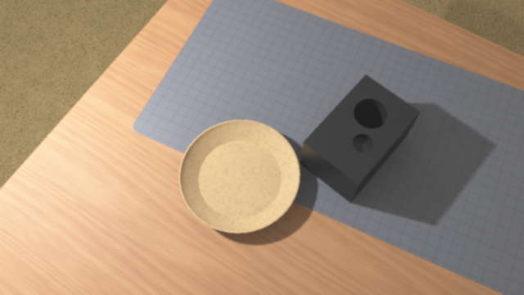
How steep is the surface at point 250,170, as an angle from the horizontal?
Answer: 0 deg
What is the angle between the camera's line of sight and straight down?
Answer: 24 deg
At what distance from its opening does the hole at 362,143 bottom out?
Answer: 0.010 m
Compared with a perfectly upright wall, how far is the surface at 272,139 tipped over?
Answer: 56 deg
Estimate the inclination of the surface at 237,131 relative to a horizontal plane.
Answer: 33 deg
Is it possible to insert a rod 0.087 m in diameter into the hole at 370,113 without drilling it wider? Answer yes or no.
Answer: no
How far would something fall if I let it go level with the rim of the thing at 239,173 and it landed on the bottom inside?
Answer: 0.017 m
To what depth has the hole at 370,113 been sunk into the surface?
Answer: 0.056 m
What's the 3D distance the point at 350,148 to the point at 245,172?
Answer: 0.162 m
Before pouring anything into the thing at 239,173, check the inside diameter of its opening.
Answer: 0.170 m
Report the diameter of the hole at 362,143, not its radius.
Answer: 0.028 m
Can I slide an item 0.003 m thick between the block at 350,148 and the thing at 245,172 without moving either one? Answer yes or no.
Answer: yes
